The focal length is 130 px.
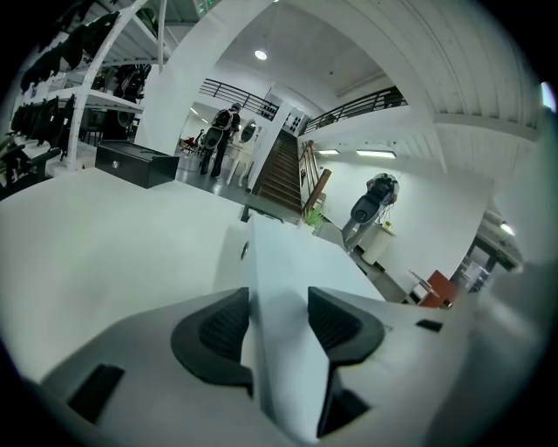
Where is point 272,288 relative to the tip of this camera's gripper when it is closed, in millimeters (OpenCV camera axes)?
(-14, 8, 6)

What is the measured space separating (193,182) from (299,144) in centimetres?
524.4

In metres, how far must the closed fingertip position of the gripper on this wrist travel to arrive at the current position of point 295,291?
0.02

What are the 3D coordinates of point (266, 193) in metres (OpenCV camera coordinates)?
(-0.305, -0.769, 3.280)

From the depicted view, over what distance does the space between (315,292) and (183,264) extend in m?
0.18

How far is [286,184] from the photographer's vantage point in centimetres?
382.7

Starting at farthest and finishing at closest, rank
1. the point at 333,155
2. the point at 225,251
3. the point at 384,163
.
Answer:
the point at 333,155 → the point at 384,163 → the point at 225,251

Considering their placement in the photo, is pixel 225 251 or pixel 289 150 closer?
pixel 225 251

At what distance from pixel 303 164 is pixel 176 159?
4869mm

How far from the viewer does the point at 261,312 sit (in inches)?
3.82

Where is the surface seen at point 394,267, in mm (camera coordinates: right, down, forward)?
(2370, 899, 2098)

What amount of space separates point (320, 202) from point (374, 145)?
8.659ft

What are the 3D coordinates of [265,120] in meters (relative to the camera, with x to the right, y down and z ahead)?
(-0.551, -4.403, 4.789)

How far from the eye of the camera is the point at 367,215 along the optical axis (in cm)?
163.1

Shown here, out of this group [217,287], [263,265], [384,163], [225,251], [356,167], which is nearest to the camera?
[263,265]

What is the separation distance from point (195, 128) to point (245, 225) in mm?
7124

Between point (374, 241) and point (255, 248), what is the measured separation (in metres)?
2.96

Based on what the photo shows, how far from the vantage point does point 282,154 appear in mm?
4541

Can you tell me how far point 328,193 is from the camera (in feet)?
15.35

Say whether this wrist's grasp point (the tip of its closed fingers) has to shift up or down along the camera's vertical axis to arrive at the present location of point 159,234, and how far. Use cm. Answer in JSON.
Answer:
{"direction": "up", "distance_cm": 3.4}

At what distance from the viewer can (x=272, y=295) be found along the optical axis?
0.11m

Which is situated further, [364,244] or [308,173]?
[308,173]

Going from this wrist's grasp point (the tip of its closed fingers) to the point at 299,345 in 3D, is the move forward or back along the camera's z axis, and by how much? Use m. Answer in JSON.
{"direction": "back", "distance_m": 0.027}

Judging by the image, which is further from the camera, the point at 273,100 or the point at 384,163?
the point at 273,100

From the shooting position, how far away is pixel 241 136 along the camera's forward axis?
2.83 meters

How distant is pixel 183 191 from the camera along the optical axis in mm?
351

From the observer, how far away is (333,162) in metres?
4.82
